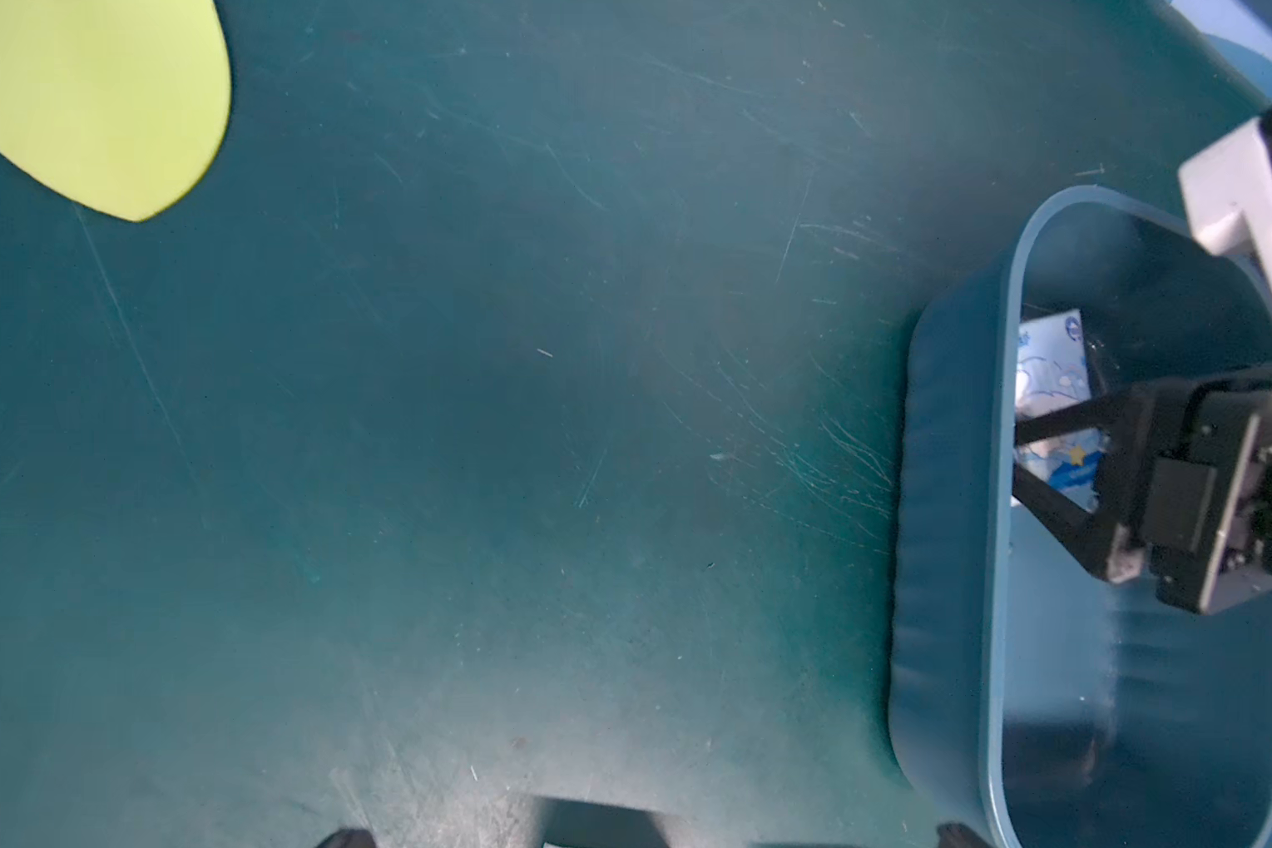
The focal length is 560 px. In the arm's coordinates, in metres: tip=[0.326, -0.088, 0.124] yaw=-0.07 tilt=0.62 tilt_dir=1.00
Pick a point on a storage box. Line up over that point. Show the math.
Storage box: pixel (938, 582)
Going straight down, the gripper lands at: (557, 677)
Offset right in the picture ~ 0.140 m
Offset up in the picture ~ 0.030 m
Picture right, in the arm's axes = (cos(yaw), sin(yaw)) = (cos(-0.07), sin(-0.07)) = (0.998, -0.070)
Picture up, in the arm's axes = (-sin(yaw), cos(yaw)) = (0.070, 0.998)
Move = offset right * picture right + offset up * picture up = 0.140 * (0.998, -0.070) + 0.030 * (0.070, 0.998) = (0.142, 0.020) m
Goal = tip + move = (0.326, -0.088) + (0.142, 0.020) = (0.468, -0.068) m
Distance to move = sqrt(0.142**2 + 0.020**2) = 0.143 m
Already lined up (within 0.02 m)? 0.143 >= 0.02, so no
